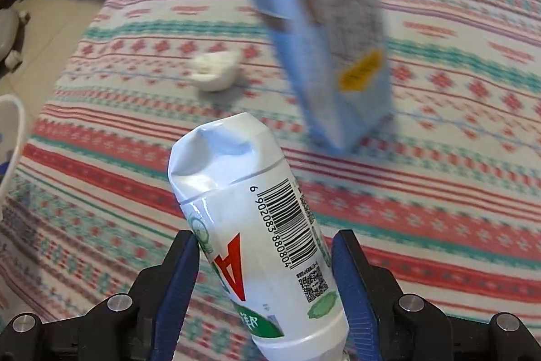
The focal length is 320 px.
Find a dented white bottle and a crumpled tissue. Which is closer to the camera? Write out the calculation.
Dented white bottle: pixel (261, 237), depth ≈ 9.2 cm
Crumpled tissue: pixel (216, 71), depth ≈ 21.3 cm
Comparison: 9.2 < 21.3
Answer: dented white bottle
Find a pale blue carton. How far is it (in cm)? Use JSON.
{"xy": [325, 32], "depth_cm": 11.6}
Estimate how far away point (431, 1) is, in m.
0.223
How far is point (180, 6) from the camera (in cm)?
29.2
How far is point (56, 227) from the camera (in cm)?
20.4
